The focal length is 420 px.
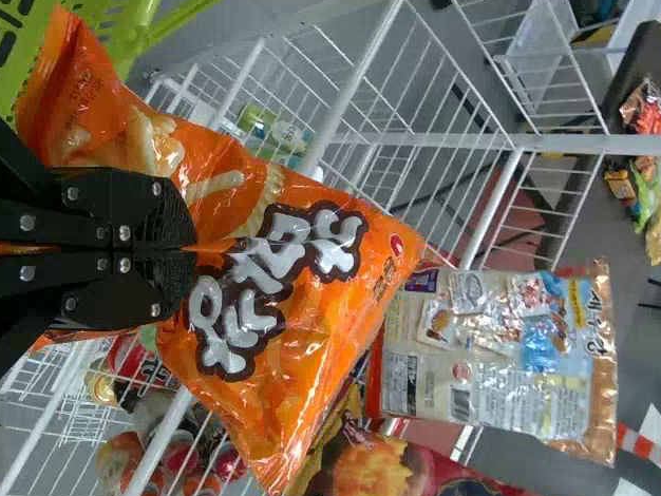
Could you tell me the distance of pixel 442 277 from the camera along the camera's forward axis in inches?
15.00

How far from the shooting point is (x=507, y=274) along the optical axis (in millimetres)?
364

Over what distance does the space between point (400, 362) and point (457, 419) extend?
0.231 ft

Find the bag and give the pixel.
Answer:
(300, 344)

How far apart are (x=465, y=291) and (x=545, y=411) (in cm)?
11.9

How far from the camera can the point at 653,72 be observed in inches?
41.88

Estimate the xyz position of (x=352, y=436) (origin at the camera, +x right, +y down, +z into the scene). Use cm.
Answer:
(2.0, 17.0, 37.4)

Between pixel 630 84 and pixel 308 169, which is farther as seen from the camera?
pixel 630 84

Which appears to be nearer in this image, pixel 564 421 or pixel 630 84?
pixel 564 421

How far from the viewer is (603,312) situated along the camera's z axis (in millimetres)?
348

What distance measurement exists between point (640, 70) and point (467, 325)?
1.072 m

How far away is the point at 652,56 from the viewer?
1.049 m

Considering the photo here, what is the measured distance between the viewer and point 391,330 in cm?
39.6

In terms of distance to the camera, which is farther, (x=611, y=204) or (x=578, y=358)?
(x=611, y=204)

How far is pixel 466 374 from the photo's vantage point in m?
0.366

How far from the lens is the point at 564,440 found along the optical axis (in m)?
0.351

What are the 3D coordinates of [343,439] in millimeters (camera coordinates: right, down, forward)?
(12, 175, 377)
